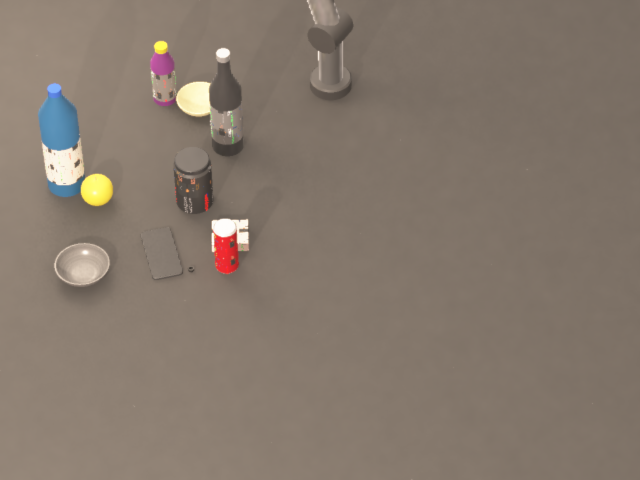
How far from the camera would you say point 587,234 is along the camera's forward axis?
17.313ft

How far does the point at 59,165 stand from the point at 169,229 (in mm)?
292

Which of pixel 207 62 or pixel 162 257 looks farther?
pixel 207 62

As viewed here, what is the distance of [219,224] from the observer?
512.6cm

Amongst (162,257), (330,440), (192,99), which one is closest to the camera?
(330,440)

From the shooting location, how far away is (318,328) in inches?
200.77

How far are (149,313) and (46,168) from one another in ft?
1.505

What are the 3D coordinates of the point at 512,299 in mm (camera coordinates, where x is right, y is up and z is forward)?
(429, -133, 5150)

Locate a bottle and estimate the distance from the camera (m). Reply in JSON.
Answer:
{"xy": [163, 76], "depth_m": 5.487}

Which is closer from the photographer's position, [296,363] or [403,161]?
[296,363]

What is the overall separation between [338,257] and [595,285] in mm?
582

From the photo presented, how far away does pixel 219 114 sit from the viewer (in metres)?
5.347

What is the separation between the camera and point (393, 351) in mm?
5055

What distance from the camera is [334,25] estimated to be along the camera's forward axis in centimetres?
542.3

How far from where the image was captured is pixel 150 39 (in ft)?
18.754

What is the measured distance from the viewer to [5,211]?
533.9 centimetres

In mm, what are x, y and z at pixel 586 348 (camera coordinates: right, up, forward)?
(584, -238, 5056)

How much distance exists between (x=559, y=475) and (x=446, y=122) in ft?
3.456
